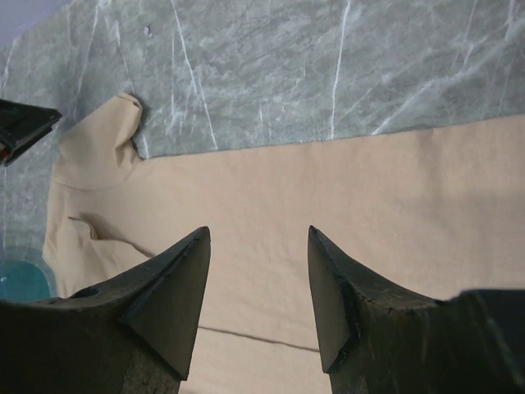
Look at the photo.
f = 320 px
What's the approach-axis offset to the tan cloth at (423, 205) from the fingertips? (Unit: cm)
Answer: 7.8
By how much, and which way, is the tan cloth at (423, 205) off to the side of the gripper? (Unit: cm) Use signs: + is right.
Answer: 12.8
